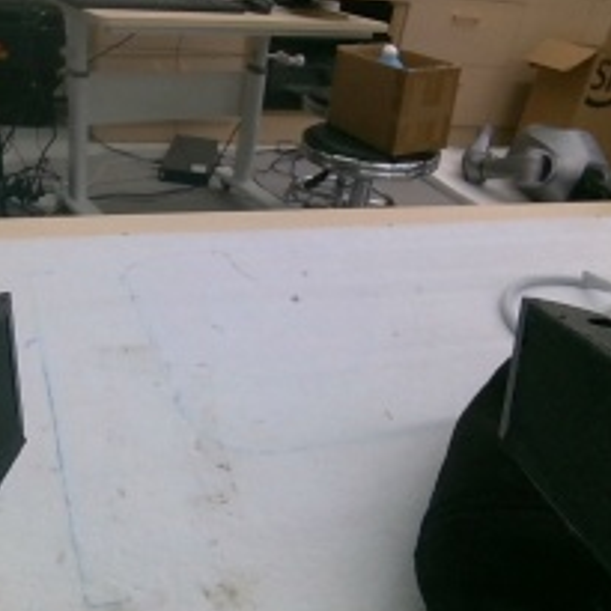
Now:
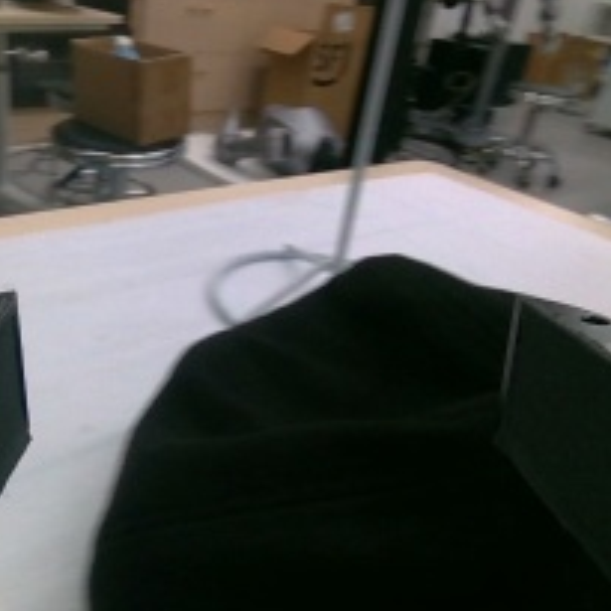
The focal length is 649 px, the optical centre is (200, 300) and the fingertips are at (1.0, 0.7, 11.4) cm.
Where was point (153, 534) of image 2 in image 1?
[500, 518]
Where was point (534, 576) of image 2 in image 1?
out of view
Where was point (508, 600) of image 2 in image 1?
out of view
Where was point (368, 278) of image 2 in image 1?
out of view
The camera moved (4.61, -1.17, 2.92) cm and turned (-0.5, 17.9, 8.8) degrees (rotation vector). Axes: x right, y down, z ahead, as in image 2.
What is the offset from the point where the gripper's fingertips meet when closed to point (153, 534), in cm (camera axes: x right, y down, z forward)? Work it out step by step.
Same point in image 1: (500, 518)
Lens distortion: small
Corrected for the turn = (500, 518) rotated by (0.5, -17.9, -8.8) degrees = (305, 463)
Shift in x = 305 - 153 = 152 px
Pixels from centre = 305 - 200 = 105 px
Depth = (focal length * move right - pixels from centre * move ahead) / shift = (649 * 4.61 - 105 * 2.92) / 152 = (2991.89 - 306.6) / 152 = 2685.29 / 152 = 17.7 cm
Right of the camera = (x - centre x) * depth / focal length = (153 - 200) * 17.7 / 649 = -1.3 cm
Down from the camera = (y - centre y) * depth / focal length = (534 - 300) * 17.7 / 649 = 6.4 cm
From the fingertips = (right, down, depth) - fingertips = (-1.3, 6.4, 17.7) - (1.0, 0.7, 11.4) = (-2.3, 5.7, 6.3) cm
Between the fingers? no
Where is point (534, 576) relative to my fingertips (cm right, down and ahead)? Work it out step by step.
Same point in image 1: out of view, so can't triangulate
Estimated depth: about 15.1 cm
Right of the camera: about 7.9 cm
Down from the camera: about 6.5 cm
From the fingertips = (right, down, depth) - fingertips = (7.9, 6.5, 15.1) - (1.0, 0.7, 11.4) = (6.9, 5.8, 3.7) cm
Between the fingers? no
